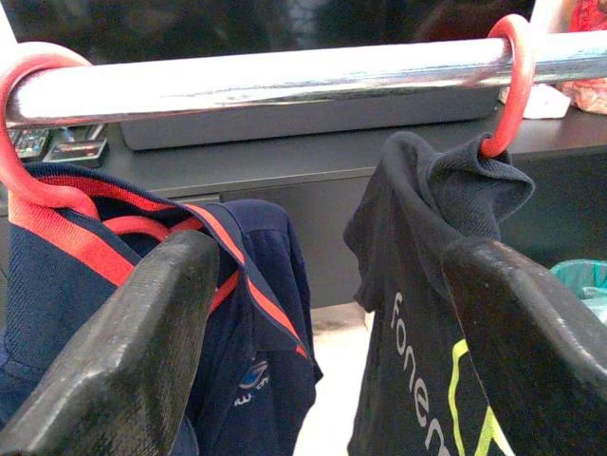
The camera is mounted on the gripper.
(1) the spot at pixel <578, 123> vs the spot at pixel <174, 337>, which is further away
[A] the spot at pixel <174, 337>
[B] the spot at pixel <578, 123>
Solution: B
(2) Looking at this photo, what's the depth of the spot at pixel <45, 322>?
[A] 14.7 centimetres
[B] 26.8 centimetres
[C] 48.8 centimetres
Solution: A
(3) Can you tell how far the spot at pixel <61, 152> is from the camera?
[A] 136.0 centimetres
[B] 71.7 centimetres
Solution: B
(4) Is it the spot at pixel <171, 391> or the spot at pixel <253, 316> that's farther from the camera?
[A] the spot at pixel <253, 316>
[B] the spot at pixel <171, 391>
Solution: A
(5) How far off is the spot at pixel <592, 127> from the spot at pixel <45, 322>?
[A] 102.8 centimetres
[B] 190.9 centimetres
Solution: A
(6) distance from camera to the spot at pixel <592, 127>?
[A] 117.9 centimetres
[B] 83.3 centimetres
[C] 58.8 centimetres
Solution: B
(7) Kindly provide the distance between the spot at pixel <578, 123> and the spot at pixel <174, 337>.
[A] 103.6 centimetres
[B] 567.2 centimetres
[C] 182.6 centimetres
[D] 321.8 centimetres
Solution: A
